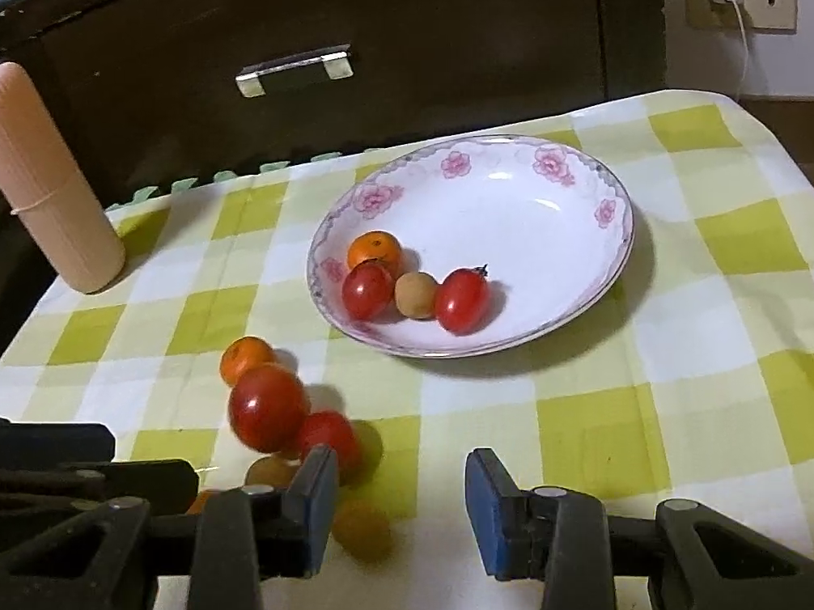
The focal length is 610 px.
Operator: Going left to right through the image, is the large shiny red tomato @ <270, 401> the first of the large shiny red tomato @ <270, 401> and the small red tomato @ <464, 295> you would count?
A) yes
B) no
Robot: A
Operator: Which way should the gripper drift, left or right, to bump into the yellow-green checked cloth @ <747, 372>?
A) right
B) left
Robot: A
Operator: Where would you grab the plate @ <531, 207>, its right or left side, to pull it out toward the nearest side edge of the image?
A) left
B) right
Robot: B
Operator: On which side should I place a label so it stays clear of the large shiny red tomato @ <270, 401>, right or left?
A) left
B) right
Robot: B
